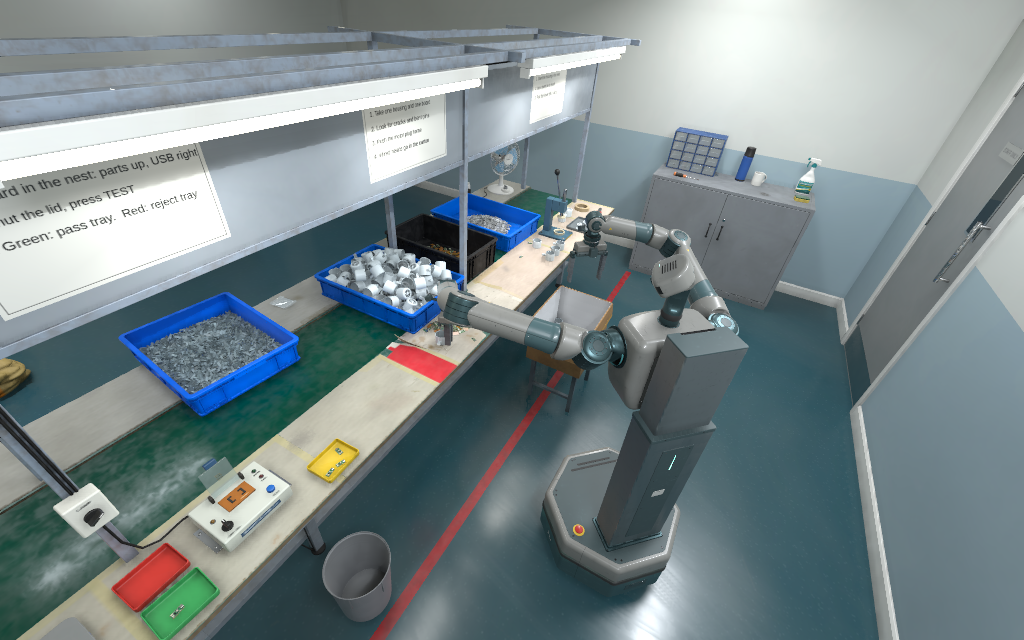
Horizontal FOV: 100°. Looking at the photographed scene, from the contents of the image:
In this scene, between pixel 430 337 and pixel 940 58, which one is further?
pixel 940 58

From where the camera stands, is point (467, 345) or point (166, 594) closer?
point (166, 594)

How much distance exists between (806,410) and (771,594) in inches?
52.36

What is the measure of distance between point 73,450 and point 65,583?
1.506 feet

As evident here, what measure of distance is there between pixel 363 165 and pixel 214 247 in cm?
51.1

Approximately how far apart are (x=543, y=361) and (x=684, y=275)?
1.327 metres

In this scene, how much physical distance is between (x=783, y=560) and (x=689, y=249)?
1.524 m

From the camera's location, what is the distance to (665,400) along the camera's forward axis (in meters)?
1.247

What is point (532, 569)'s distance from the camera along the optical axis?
1877 millimetres

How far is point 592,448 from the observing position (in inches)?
94.93

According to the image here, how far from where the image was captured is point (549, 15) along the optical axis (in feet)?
12.297

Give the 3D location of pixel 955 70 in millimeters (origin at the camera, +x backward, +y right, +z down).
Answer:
(-2779, 2856, -1607)

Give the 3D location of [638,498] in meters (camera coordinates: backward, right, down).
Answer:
(-1.518, 0.445, 0.628)

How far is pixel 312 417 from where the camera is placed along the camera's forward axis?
151.9cm

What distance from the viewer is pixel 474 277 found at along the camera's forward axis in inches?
92.16

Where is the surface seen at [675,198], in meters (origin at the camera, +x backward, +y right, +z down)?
(-3.569, 1.352, -1.005)

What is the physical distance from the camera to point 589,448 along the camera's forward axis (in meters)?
2.410

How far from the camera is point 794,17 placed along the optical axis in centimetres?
301.6

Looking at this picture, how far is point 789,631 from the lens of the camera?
5.765 feet

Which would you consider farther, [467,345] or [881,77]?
[881,77]

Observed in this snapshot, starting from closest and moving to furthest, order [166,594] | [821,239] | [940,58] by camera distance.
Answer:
[166,594] < [940,58] < [821,239]

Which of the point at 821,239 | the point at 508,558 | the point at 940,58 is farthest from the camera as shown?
the point at 821,239

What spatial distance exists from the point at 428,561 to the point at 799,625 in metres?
1.563
